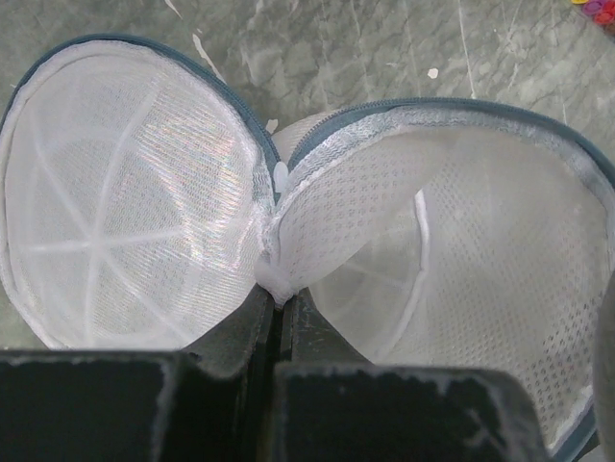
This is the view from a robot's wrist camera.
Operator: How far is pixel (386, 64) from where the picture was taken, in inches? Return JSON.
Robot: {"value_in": 10.1}
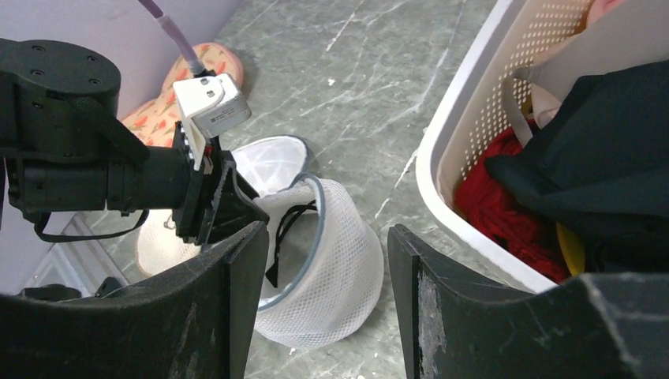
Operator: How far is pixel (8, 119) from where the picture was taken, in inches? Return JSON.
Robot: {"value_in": 7.8}
